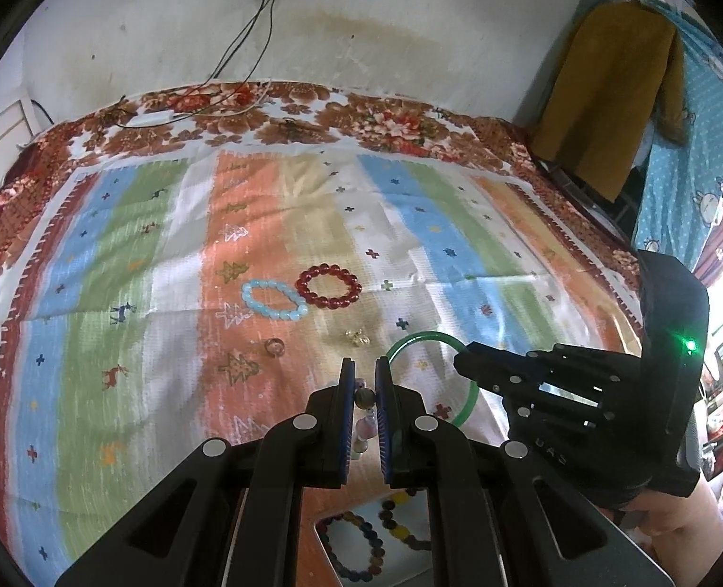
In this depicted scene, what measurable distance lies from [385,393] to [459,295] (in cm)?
33.1

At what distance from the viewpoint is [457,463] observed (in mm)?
60

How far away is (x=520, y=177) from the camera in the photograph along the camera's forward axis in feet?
2.864

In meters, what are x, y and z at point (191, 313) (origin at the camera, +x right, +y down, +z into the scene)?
(-0.187, 0.022, 0.280)

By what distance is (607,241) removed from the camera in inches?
28.68

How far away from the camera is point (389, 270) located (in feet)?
1.280

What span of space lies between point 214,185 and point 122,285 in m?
0.242

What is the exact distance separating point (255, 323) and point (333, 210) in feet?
0.792

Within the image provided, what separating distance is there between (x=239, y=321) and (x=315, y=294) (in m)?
0.092

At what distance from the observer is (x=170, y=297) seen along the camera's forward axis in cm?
28.4

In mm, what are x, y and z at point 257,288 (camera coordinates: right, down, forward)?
(-122, -7, 326)

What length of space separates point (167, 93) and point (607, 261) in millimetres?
1441

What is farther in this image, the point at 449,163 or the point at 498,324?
the point at 449,163

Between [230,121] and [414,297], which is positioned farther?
[230,121]

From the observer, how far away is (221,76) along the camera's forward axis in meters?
0.640

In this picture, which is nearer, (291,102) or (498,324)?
(498,324)

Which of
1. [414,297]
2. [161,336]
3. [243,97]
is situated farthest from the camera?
[243,97]

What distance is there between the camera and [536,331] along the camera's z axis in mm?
394

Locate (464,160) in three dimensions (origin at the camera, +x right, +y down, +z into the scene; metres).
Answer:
(0.322, -0.422, 0.811)

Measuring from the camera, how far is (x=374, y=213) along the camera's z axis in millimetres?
474

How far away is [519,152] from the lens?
0.924 m

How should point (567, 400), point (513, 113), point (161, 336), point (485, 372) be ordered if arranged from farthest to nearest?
point (513, 113) → point (161, 336) → point (485, 372) → point (567, 400)

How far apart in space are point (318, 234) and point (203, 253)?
16.4 cm
